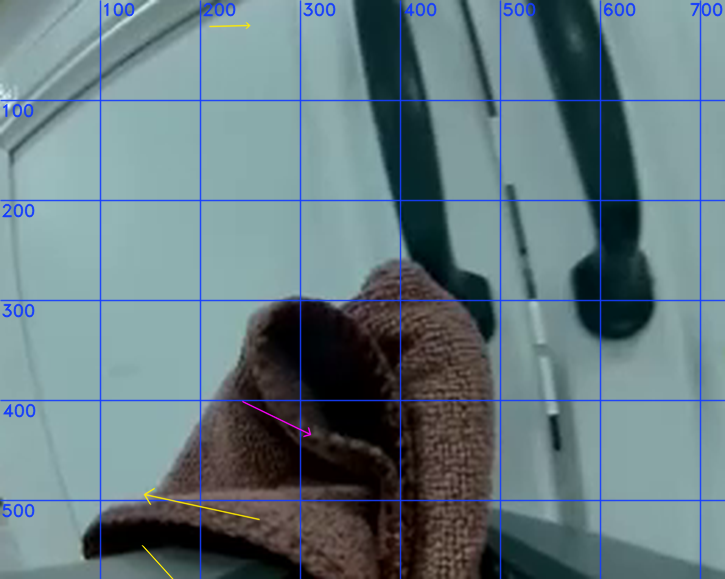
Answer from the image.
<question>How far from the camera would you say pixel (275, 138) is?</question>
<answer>~13.2 centimetres</answer>
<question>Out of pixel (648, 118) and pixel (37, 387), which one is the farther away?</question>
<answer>pixel (37, 387)</answer>
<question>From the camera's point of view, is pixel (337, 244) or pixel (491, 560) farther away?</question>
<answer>pixel (337, 244)</answer>
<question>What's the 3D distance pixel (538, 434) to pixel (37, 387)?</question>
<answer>~24.3 centimetres</answer>
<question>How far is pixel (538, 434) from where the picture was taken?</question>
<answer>~9.8 centimetres</answer>
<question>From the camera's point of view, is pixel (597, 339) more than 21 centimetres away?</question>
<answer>no</answer>
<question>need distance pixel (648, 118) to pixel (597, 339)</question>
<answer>~5.5 centimetres</answer>
